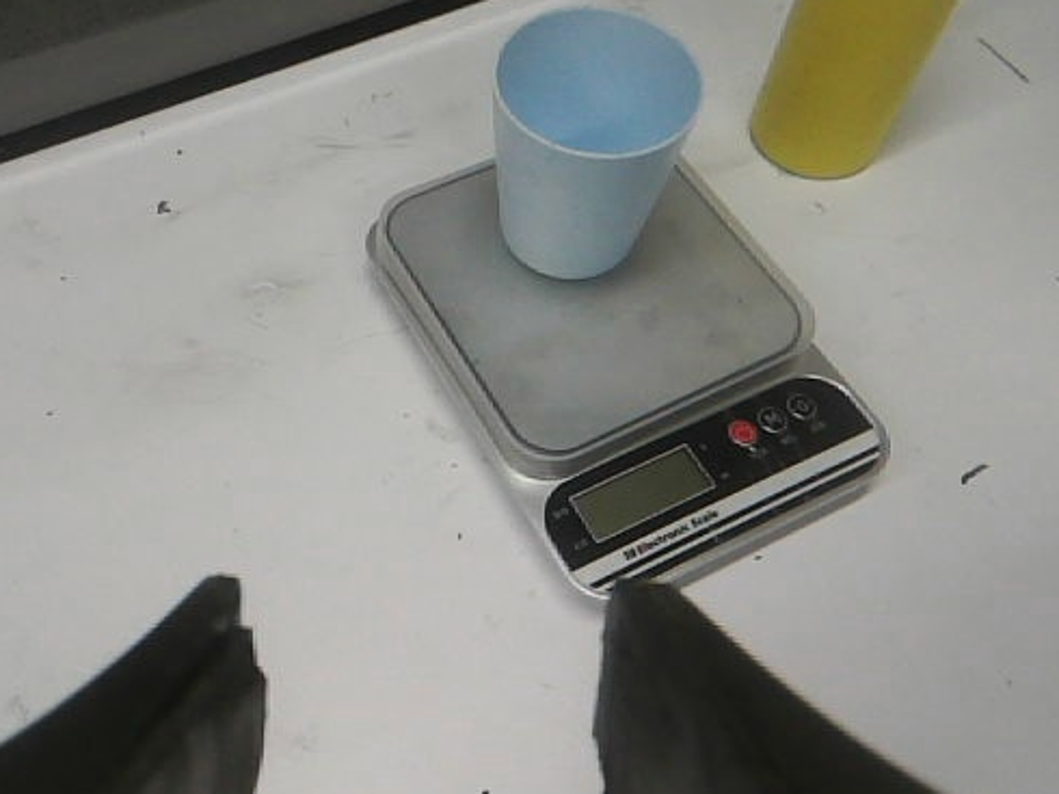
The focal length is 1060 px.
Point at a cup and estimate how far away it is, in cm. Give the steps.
Location: (597, 89)
Edges: (521, 260), (628, 14)
Apparent size = sqrt((628 - 521)**2 + (260 - 14)**2) = 268 px
Physical size ~ 9.9 cm
Depth = focal length * physical size / apparent size = 1060 * 9.9 / 268 = 39.2 cm
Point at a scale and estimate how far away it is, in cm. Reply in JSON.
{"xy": [660, 409], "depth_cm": 40.8}
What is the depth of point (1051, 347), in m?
0.47
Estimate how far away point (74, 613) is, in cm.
39.3
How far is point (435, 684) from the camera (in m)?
0.38
